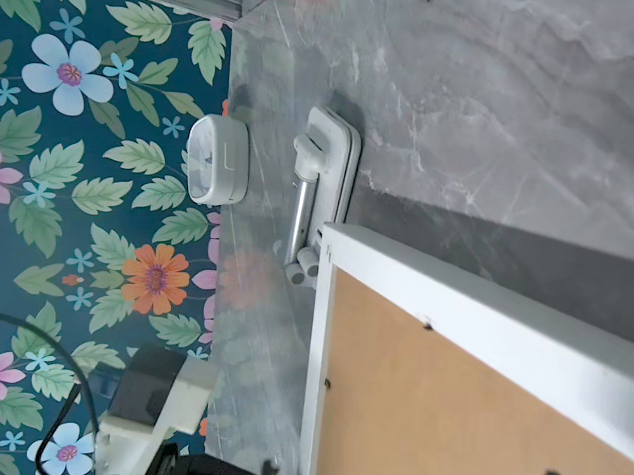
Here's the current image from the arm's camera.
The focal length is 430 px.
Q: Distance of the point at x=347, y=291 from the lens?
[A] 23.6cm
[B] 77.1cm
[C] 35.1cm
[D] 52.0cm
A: [A]
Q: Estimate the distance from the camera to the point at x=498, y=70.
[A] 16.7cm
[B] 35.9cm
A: [A]
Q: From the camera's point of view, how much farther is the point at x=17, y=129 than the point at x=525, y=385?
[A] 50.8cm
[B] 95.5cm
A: [A]
